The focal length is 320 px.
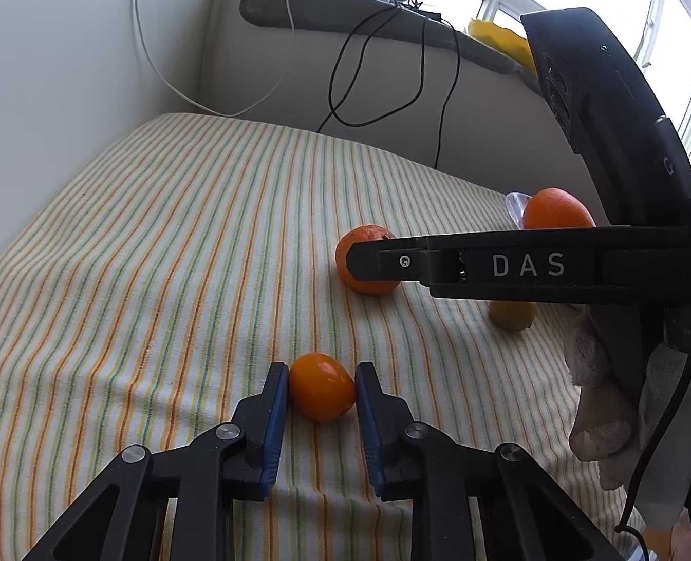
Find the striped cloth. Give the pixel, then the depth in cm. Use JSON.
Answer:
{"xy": [149, 268], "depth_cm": 13.8}

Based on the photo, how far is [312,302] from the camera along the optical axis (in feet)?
0.52

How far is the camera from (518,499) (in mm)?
49

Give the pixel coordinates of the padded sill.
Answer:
[329,11]

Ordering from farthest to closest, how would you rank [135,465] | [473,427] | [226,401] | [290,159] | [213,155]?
[290,159]
[213,155]
[473,427]
[226,401]
[135,465]

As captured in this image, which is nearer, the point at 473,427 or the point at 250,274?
the point at 473,427

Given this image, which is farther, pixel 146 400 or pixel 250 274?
pixel 250 274

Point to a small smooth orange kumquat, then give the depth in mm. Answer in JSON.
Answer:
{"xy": [322, 393], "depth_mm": 107}

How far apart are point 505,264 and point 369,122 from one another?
16.52 inches

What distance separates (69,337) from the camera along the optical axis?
0.10 metres

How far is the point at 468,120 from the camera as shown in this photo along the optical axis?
0.44 metres

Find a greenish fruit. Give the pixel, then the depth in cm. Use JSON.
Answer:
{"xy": [514, 315], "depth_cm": 18.0}

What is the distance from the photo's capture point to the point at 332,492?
0.09m

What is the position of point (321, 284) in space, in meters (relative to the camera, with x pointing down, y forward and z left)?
(0.002, 0.170, 0.013)

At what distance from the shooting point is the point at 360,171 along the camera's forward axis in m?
0.28

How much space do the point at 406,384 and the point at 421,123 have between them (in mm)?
434

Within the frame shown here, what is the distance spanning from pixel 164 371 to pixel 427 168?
1.102 ft

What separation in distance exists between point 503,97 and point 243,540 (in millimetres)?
588

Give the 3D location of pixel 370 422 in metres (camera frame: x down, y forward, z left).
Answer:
(0.041, 0.084, -0.008)

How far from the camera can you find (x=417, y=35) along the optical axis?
341 millimetres

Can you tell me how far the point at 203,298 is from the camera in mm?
137
